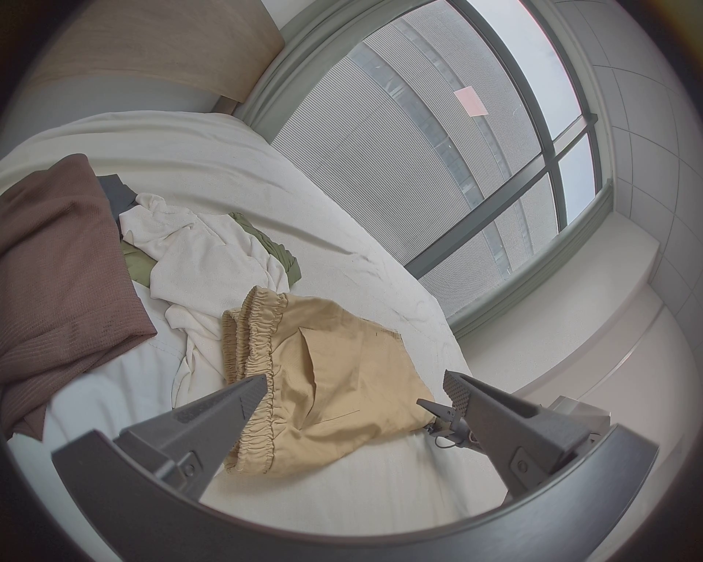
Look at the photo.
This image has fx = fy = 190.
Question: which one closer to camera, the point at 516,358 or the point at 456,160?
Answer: The point at 456,160 is in front.

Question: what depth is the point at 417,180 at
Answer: The depth is 1118 mm.

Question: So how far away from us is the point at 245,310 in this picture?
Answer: About 146 mm from the camera.

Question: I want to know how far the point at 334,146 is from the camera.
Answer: Approximately 959 mm.

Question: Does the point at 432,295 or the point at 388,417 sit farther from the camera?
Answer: The point at 432,295 sits farther back.

